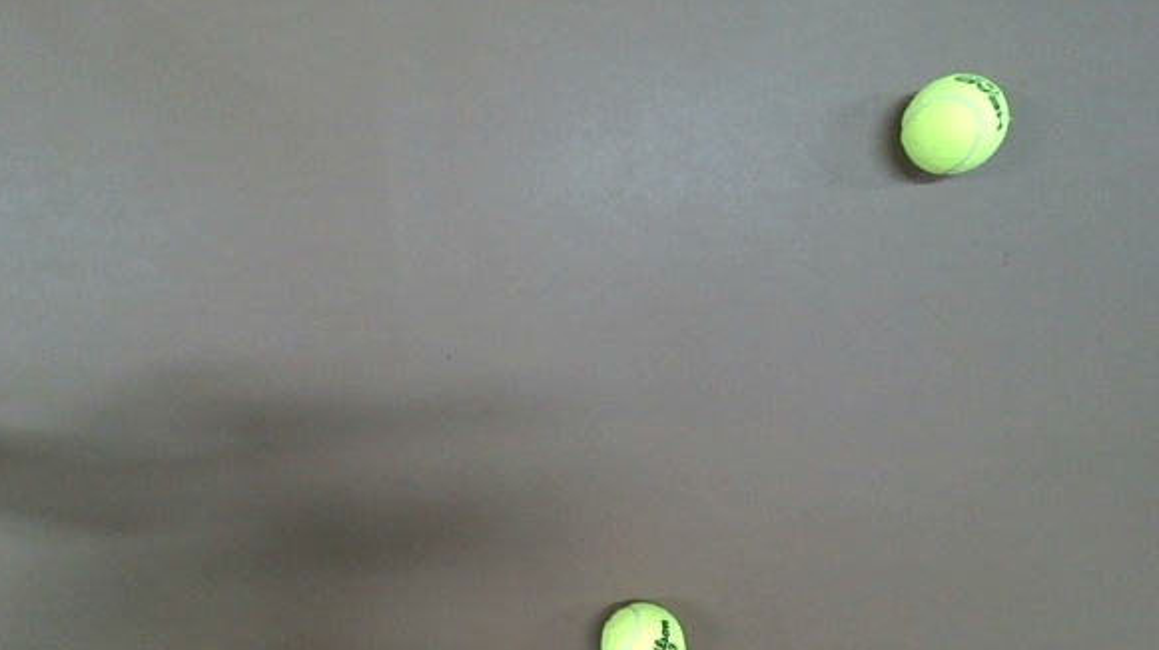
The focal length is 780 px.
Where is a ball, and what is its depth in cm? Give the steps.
Position in the image: (956, 116)
Edge pixels: (955, 74), (955, 174)
Size in the image = 174 - 74 = 100 px
Actual size ≈ 6.6 cm
Depth = focal length · actual size / size in the image = 780 · 6.6 / 100 = 51.5 cm
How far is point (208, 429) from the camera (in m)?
0.64
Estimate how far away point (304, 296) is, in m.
0.62
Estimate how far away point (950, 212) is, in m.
0.58
